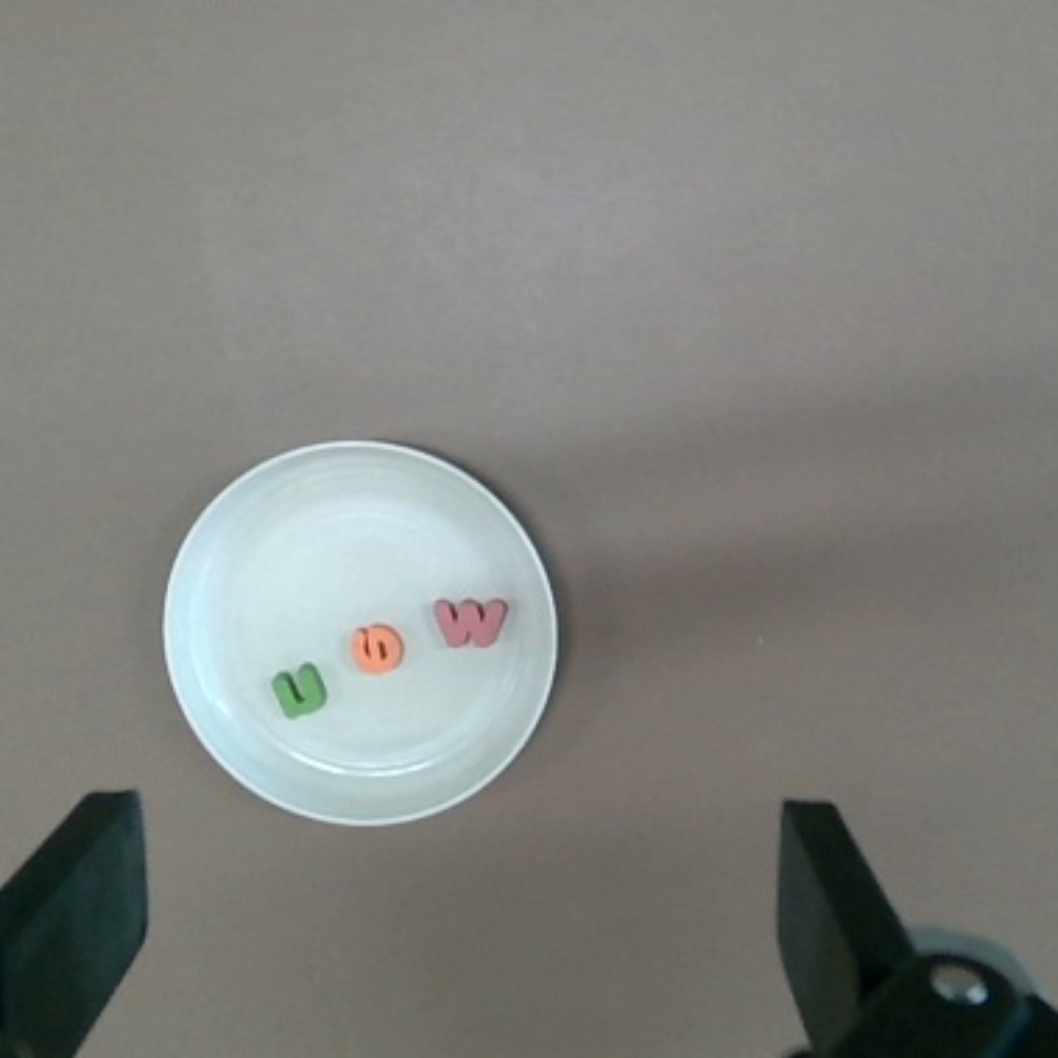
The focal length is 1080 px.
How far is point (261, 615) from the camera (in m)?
0.563
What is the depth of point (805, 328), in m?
0.542
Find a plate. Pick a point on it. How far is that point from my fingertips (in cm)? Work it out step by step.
Where the fingertips would meet: pixel (471, 822), depth ≈ 16.4 cm
Plate: pixel (358, 604), depth ≈ 56.1 cm
Forward = object depth - fingertip depth = 56.1 - 16.4 = 39.7 cm
Right of the fingertips ≈ -8.5 cm
Down from the fingertips ≈ 3.1 cm
Total distance = √(forward² + right² + down²) = √(39.7² + (-8.5)² + 3.1²) = 40.7 cm
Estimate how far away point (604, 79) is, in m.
0.535
